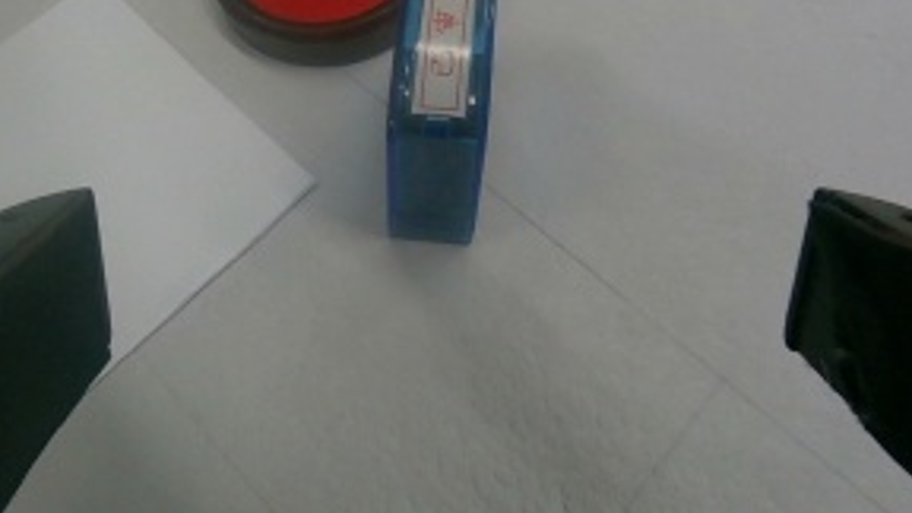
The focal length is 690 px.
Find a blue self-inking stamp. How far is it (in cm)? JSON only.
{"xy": [444, 49], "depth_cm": 13.3}
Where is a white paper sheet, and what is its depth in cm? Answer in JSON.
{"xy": [83, 109], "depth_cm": 19.9}
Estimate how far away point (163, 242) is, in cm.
18.0
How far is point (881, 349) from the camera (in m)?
0.08
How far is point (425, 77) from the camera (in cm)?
13.1
